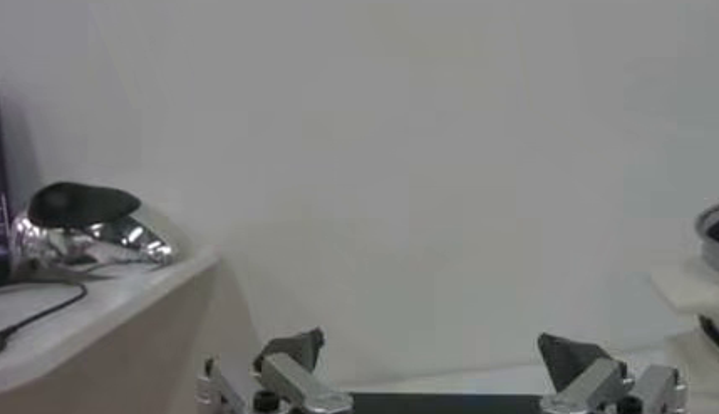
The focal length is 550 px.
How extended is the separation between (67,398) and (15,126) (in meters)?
0.384

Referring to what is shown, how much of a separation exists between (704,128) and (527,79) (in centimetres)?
21.8

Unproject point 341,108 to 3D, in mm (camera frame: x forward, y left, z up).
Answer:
(679, 20, 120)

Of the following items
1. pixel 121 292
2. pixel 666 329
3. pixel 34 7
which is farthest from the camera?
pixel 34 7

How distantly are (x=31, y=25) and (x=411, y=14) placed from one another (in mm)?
475

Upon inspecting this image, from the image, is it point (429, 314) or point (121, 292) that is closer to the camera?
point (121, 292)

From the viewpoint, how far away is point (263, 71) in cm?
68.6

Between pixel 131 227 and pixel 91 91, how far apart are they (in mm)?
190

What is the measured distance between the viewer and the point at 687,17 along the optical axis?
1.965 feet

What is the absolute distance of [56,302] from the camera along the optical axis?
561 millimetres

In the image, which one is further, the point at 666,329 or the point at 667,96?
the point at 666,329

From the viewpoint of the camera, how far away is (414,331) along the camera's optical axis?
717 mm

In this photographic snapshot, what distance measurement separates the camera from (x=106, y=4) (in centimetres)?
70.2

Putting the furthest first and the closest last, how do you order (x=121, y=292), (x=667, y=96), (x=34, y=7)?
(x=34, y=7), (x=667, y=96), (x=121, y=292)

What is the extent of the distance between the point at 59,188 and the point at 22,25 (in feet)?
0.719

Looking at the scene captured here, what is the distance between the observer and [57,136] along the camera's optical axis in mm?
744

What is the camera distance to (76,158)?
74.6 cm

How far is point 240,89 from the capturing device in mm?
695

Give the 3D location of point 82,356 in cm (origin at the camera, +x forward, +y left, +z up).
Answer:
(80.5, 38.3, -20.8)

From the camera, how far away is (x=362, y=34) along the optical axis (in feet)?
2.166

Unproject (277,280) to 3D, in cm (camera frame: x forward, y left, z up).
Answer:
(73.5, 10.5, -9.6)

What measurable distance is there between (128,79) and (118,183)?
5.25 inches
